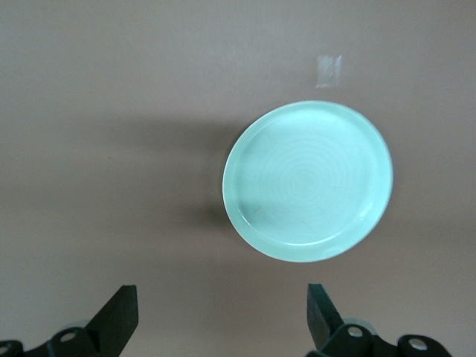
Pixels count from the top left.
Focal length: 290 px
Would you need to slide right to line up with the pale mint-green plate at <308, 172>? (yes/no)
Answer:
yes
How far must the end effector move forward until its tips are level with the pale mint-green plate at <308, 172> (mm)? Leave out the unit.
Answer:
166
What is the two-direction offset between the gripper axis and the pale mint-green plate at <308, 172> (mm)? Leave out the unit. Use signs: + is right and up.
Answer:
[86, 58]
